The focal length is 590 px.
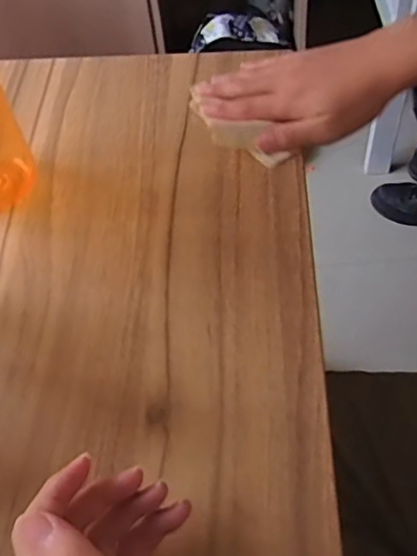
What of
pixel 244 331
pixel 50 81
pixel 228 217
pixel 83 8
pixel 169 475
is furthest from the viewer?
pixel 83 8

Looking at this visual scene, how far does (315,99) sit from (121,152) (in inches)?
6.67

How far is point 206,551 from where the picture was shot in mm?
328

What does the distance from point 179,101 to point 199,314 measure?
0.231m

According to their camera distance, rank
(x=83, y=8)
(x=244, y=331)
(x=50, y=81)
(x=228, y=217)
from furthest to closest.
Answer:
(x=83, y=8)
(x=50, y=81)
(x=228, y=217)
(x=244, y=331)

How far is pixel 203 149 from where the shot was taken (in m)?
0.511

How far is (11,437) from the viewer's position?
374 millimetres

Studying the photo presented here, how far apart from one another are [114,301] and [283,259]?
0.127 m

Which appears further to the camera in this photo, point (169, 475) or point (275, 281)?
point (275, 281)

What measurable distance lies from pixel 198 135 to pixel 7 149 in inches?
6.49

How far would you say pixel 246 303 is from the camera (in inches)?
16.42

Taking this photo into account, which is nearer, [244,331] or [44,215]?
[244,331]

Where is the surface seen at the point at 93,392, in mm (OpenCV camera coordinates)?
(-74, 74, 388)

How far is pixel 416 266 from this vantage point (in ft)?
4.457

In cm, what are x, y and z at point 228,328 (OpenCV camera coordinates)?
(1.4, 3.5, 40.6)

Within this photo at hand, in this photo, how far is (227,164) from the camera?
49.6 cm

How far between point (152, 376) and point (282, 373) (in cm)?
8.4

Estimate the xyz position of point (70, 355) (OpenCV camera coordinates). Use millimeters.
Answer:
(-92, 52, 404)

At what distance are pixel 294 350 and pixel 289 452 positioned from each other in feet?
0.224

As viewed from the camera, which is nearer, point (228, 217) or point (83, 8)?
point (228, 217)

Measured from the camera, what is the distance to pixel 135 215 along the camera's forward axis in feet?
1.540

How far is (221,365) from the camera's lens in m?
0.390

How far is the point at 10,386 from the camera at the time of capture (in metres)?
0.393
